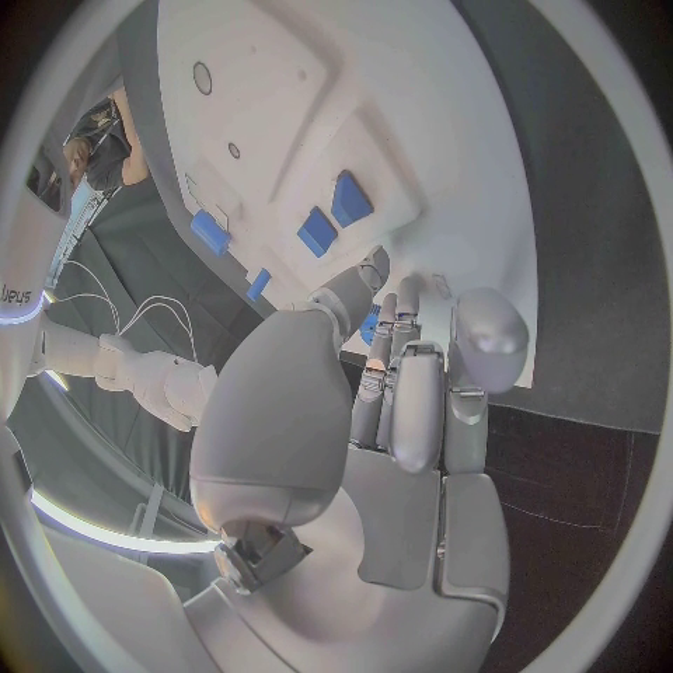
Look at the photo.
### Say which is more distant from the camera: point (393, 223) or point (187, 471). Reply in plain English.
The farther one is point (187, 471).

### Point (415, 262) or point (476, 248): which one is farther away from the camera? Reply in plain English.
Point (415, 262) is further.

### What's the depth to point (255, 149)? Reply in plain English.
9.6 cm or so.

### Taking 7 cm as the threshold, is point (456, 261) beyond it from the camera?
yes

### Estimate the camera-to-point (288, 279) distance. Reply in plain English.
Its depth is about 23.3 cm.

